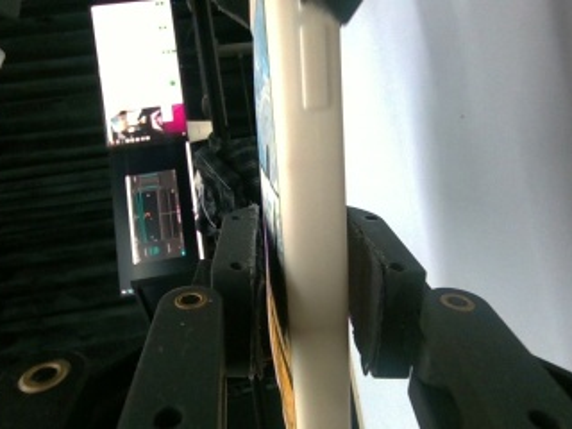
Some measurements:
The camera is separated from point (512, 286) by 16.8 centimetres.
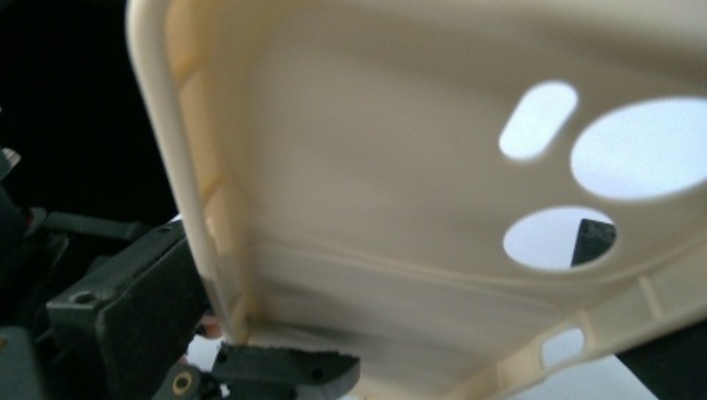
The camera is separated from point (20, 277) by 11.4 centimetres.
